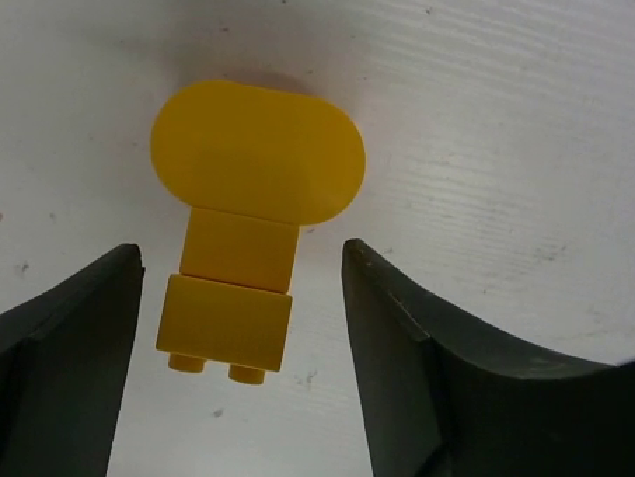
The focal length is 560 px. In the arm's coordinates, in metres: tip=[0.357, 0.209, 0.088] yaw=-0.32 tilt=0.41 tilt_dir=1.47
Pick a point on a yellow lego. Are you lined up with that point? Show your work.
Yellow lego: pixel (251, 212)
Where the gripper would land: (242, 245)
Error right in the image ≈ 0.002 m
Error up in the image ≈ 0.005 m
Image right, in the arm's axes = (cos(yaw), sin(yaw)) = (cos(-0.32), sin(-0.32)) = (0.949, -0.315)
Image up, in the arm's axes = (-sin(yaw), cos(yaw)) = (0.315, 0.949)
Move = error right * image right + error up * image up = 0.002 * (0.949, -0.315) + 0.005 * (0.315, 0.949) = (0.003, 0.004) m
Goal = tip + move = (0.357, 0.209) + (0.003, 0.004) = (0.360, 0.213) m
Distance to move = sqrt(0.003^2 + 0.004^2) = 0.005 m
Lined up (within 0.02 m)? 0.005 < 0.02, so yes
